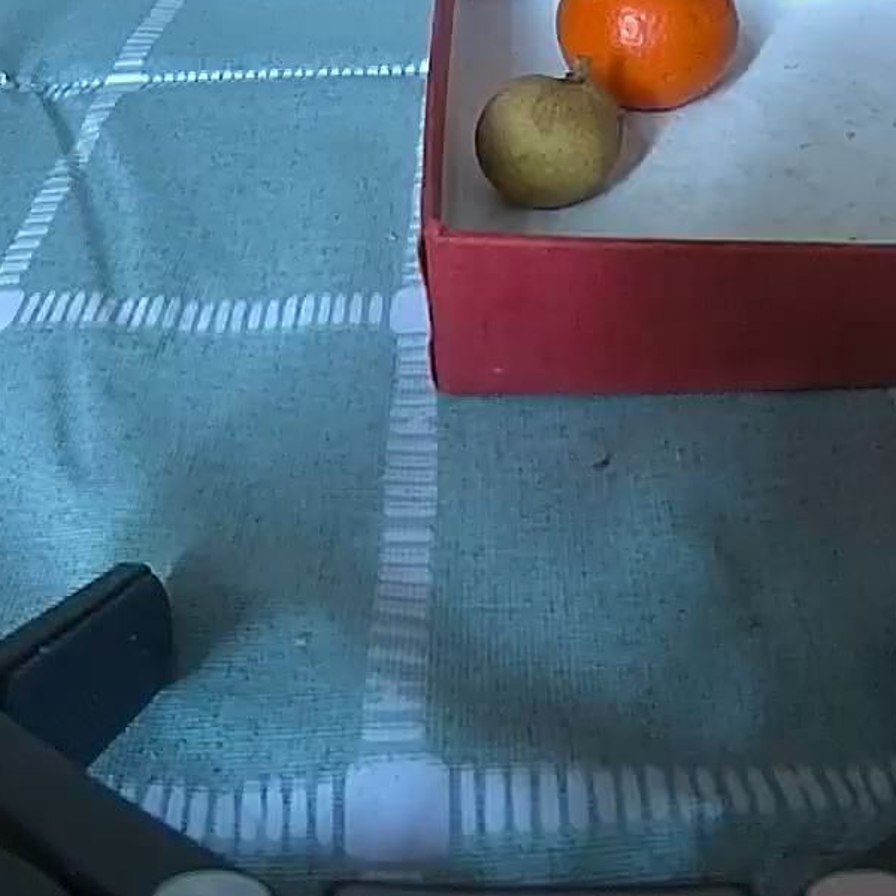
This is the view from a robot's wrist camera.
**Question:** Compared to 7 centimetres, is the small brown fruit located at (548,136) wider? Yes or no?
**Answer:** no

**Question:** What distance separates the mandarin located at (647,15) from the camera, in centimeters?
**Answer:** 25.6

